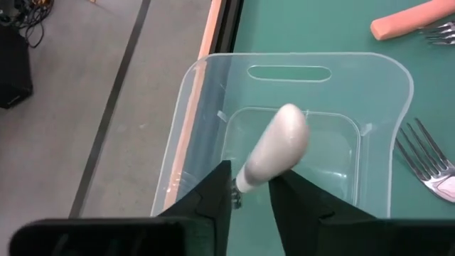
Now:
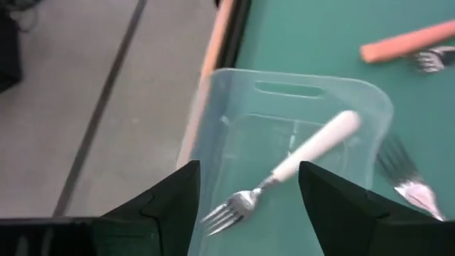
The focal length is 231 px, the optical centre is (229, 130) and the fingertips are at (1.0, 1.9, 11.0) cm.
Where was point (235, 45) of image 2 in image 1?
[229, 34]
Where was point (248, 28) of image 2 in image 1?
[243, 15]
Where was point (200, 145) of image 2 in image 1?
[196, 144]
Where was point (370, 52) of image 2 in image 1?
[384, 25]
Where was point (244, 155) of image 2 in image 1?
[245, 155]
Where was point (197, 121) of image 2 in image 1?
[189, 116]
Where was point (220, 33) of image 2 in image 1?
[213, 23]
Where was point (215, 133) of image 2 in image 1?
[212, 130]
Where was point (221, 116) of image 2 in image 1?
[217, 112]
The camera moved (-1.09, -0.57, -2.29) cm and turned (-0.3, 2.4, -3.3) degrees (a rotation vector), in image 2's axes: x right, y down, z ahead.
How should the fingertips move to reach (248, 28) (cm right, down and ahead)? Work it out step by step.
Match in image 1: (243, 15)
Lens distortion: small
With the camera's turn undone = (243, 15) rotated by (0.3, -2.4, 3.3) degrees = (240, 14)
Disparity in y = 14 - 28 = -14 px
Pixels from centre = 14 - 130 = -116 px
Depth = (focal length * move down - pixels from centre * move ahead) / disparity = (231 * (-0.57) - (-116) * (-2.29)) / (-14) = (-131.67 - 265.64) / (-14) = -397.31 / (-14) = 28.4 cm
Right of the camera = (x - centre x) * depth / focal length = (248 - 229) * 28.4 / 231 = 2.3 cm
Down from the camera = (y - centre y) * depth / focal length = (28 - 130) * 28.4 / 231 = -12.5 cm
From the fingertips = (right, down, depth) - fingertips = (2.3, -12.5, 28.4) - (1.0, 1.9, 11.0) = (1.3, -14.4, 17.4) cm
Is that point where the fingertips would close? no
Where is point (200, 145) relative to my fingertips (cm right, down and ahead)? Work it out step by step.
Match in image 1: (196, 144)
Lens distortion: small
With the camera's turn undone = (196, 144) rotated by (0.3, -2.4, 3.3) degrees = (185, 141)
Disparity in x = 185 - 200 = -15 px
Pixels from centre = 185 - 229 = -44 px
Depth = (focal length * move right - pixels from centre * move ahead) / disparity = (231 * (-1.09) - (-44) * (-2.29)) / (-15) = (-251.79 - 100.76) / (-15) = -352.55 / (-15) = 23.5 cm
Right of the camera = (x - centre x) * depth / focal length = (200 - 229) * 23.5 / 231 = -3.0 cm
Down from the camera = (y - centre y) * depth / focal length = (145 - 130) * 23.5 / 231 = 1.5 cm
From the fingertips = (right, down, depth) - fingertips = (-3.0, 1.5, 23.5) - (1.0, 1.9, 11.0) = (-4.0, -0.4, 12.5) cm
Is that point where the fingertips would close? no
